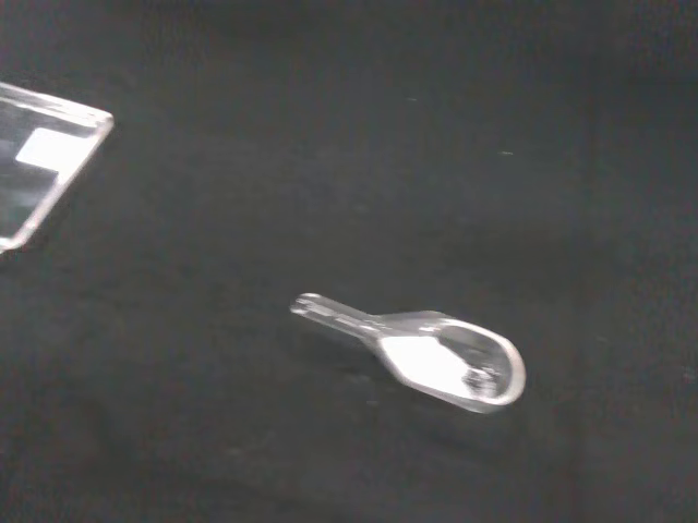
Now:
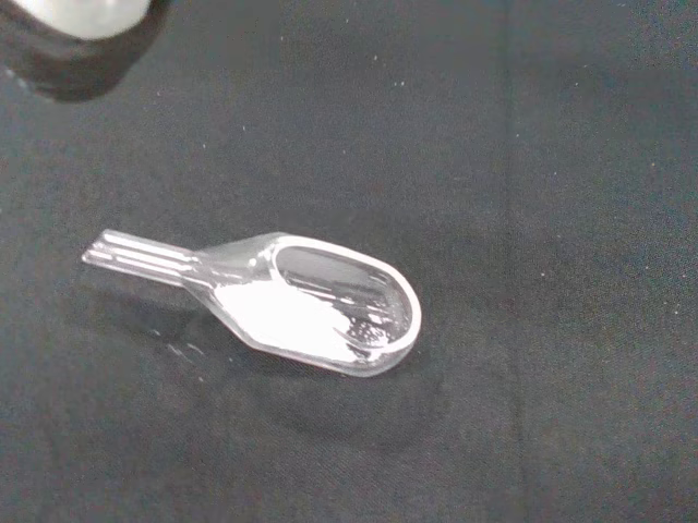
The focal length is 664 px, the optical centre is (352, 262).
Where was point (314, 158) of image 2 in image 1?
[440, 228]
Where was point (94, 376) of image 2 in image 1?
[304, 393]
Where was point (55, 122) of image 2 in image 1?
[251, 180]
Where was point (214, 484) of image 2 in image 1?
[384, 475]
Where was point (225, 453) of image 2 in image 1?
[389, 455]
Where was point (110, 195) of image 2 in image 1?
[298, 250]
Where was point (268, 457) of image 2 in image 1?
[416, 460]
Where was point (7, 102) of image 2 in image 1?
[214, 158]
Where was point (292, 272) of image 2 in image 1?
[439, 342]
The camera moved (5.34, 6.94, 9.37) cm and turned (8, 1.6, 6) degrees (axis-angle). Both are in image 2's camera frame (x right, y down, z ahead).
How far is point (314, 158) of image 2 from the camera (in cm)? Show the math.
In image 1: (440, 228)
Lens distortion: small
Corrected for the turn = (440, 228) rotated by (-8, -1.6, -6) degrees = (422, 313)
Shift in y = 313 − 158 = 155 px
Pixels from centre = 313 − 262 = 51 px
Depth = (focal length × move down − pixels from centre × move ahead) / shift = (664 × 6.94 − 51 × 9.37) / 155 = (4608.16 − 477.87) / 155 = 4130.29 / 155 = 26.6 cm
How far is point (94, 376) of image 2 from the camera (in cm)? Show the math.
In image 1: (304, 393)
Lens distortion: small
Corrected for the turn = (304, 393) rotated by (-8, -1.6, -6) degrees = (303, 499)
Shift in x = 303 − 94 = 209 px
Pixels from centre = 303 − 352 = -49 px
Depth = (focal length × move right − pixels from centre × move ahead) / shift = (664 × 5.34 − (-49) × 9.37) / 209 = (3545.76 − (-459.13)) / 209 = 4004.89 / 209 = 19.2 cm
